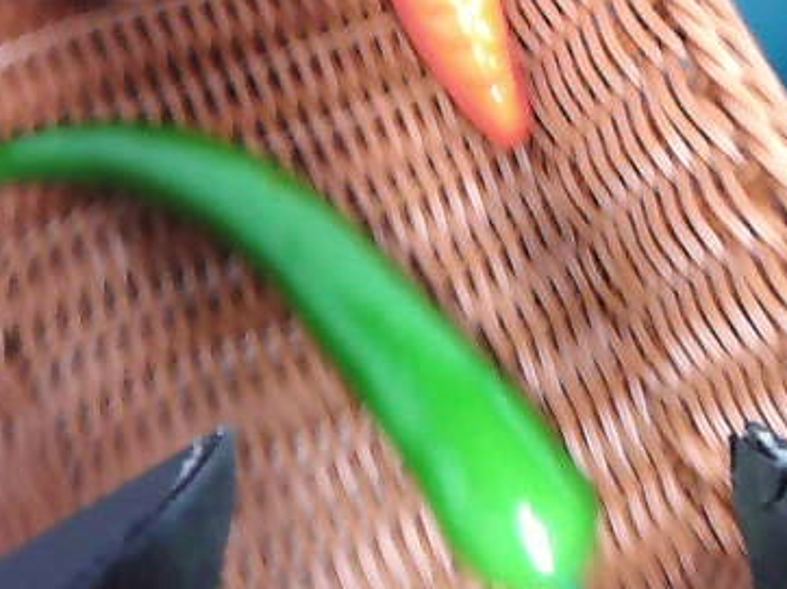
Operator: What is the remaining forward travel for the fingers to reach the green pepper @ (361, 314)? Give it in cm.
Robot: 7.3 centimeters from the fingertips.
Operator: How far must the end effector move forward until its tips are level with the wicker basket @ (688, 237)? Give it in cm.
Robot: About 9.3 centimeters, forward only.
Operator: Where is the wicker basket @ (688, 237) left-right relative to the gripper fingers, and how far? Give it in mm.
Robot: Around 45 millimeters right.
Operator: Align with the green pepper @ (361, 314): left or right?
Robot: From what I can see, left.
